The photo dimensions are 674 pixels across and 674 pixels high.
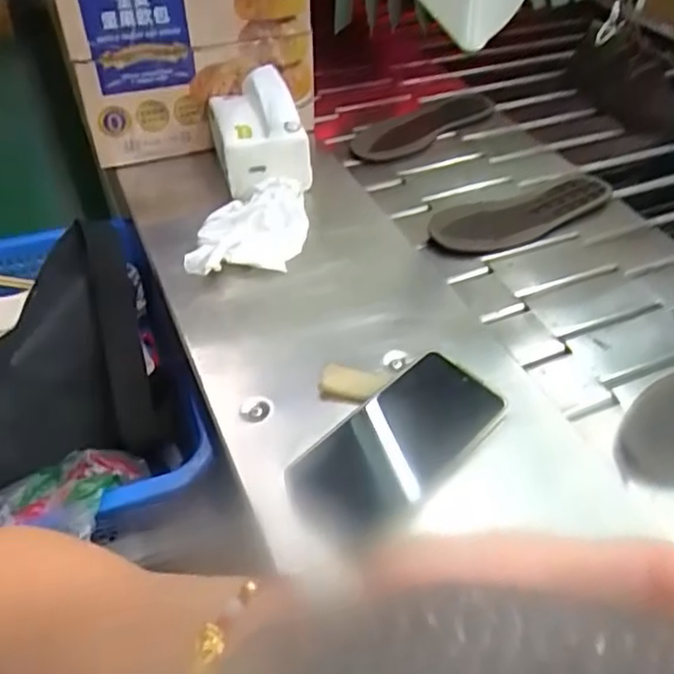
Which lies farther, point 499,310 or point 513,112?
point 513,112

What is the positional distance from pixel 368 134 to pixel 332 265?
0.376 meters

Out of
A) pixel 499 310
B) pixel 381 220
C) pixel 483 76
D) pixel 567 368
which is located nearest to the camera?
pixel 567 368

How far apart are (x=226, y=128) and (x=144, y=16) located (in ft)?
0.466

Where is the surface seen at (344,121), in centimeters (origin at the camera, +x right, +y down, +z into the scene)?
(1.2, -33.9, 102.7)

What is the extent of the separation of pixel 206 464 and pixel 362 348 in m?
0.162

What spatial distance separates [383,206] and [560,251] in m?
0.215

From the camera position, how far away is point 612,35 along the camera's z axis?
3.291 ft

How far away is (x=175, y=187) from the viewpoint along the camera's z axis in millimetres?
784

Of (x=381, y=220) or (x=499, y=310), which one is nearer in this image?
(x=499, y=310)

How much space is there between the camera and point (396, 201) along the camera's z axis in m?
0.817

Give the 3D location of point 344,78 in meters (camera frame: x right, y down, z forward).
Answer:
(0.014, -0.473, 1.193)

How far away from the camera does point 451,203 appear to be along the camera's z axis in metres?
0.808

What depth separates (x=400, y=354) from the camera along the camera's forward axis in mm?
559

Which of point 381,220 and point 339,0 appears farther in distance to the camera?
point 339,0

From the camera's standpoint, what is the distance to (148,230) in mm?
840

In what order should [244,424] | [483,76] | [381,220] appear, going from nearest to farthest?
[244,424] → [381,220] → [483,76]

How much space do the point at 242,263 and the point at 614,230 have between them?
0.451 m

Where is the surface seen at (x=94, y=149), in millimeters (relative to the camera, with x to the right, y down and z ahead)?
(-287, -222, 775)

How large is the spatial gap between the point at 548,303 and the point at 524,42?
84.8 centimetres

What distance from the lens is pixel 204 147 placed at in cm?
83.0

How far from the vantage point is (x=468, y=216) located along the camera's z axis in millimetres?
777

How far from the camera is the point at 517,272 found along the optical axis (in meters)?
0.715
